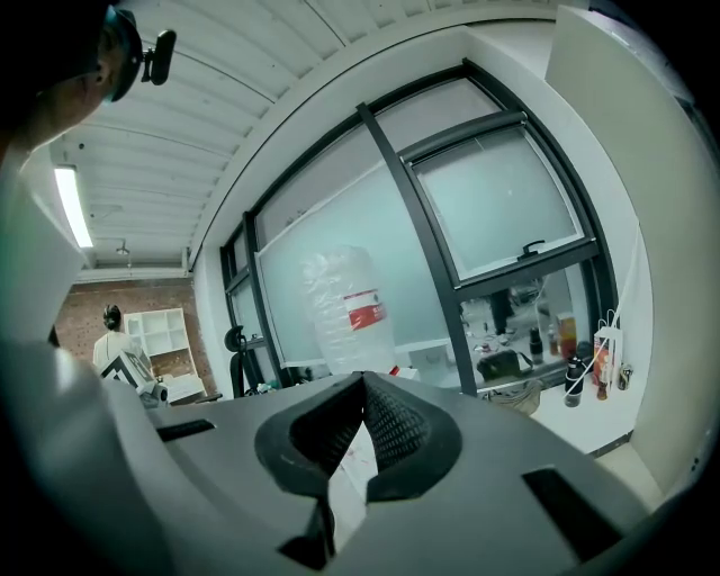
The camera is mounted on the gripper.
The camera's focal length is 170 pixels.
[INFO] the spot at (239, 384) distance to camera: 817 mm
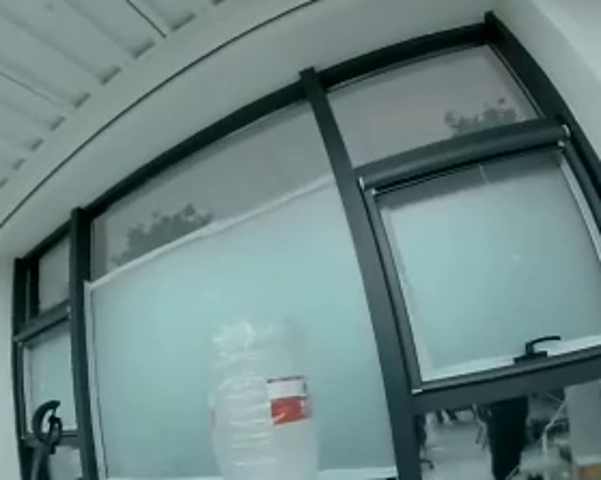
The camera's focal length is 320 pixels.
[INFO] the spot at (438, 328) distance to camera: 1113 mm
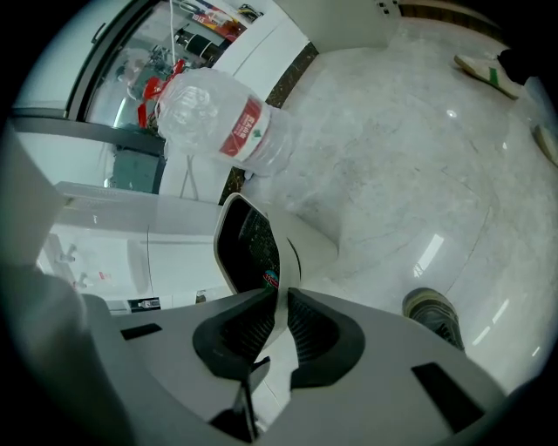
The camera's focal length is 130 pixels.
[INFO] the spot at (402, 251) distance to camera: 243 mm
